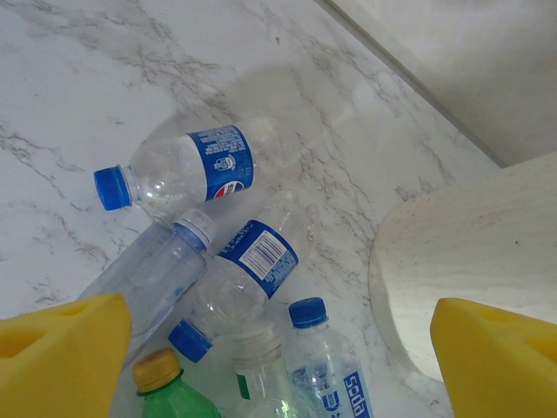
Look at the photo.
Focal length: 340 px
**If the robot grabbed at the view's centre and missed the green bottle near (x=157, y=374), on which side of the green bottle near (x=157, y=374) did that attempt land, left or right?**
Right.

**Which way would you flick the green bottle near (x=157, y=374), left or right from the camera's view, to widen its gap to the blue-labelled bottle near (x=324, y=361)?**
Left.

